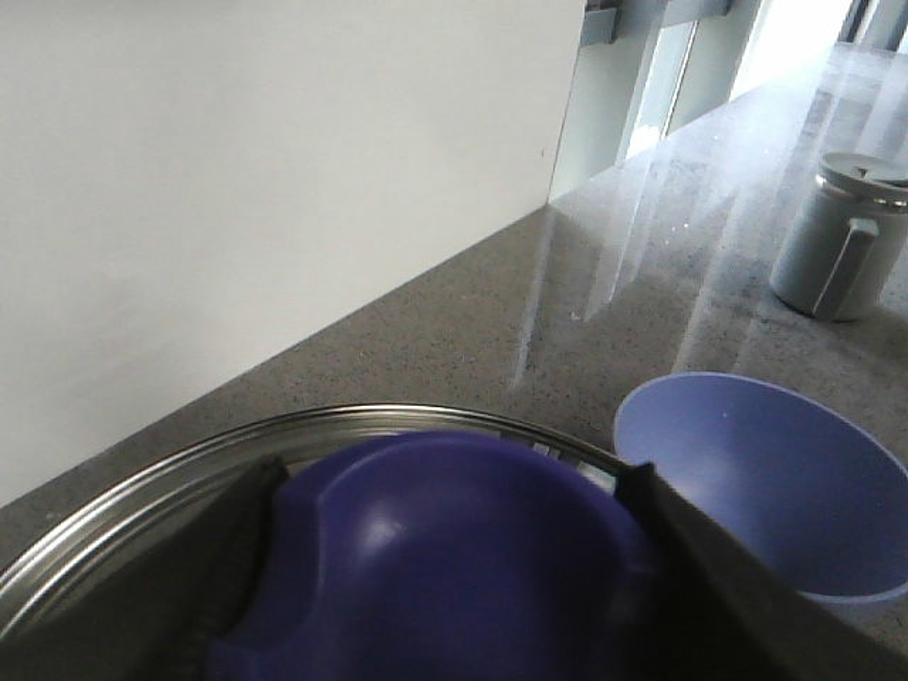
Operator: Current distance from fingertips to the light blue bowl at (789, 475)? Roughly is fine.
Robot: Close to 13 inches.
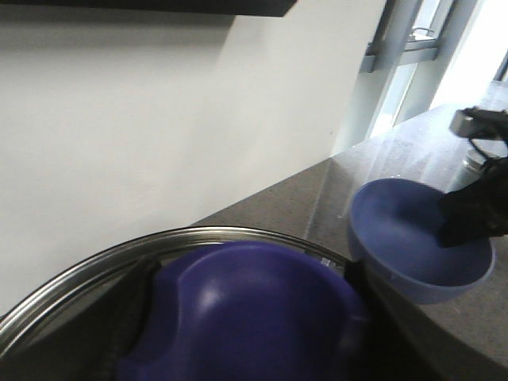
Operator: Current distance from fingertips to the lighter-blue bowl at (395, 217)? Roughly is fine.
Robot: Close to 15 inches.
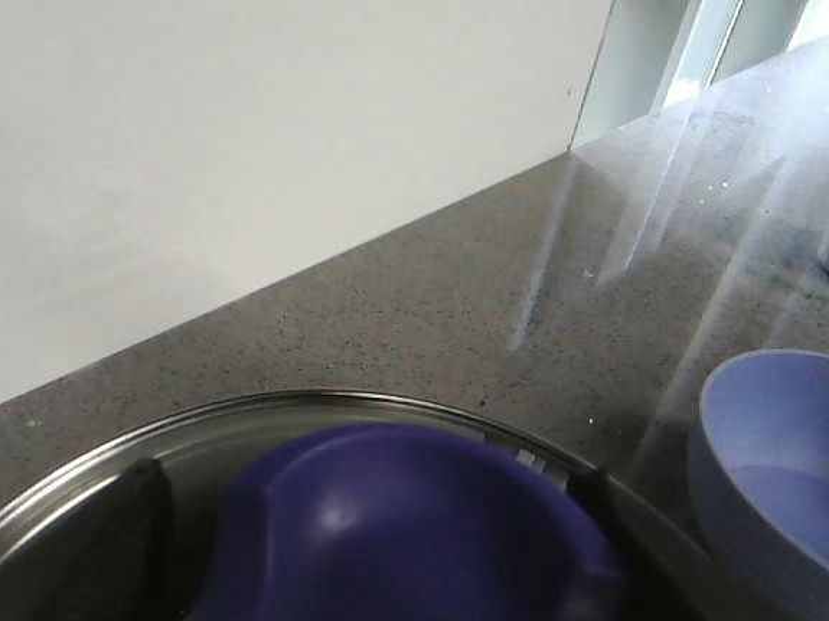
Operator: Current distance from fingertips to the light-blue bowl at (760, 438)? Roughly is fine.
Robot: Close to 13 inches.
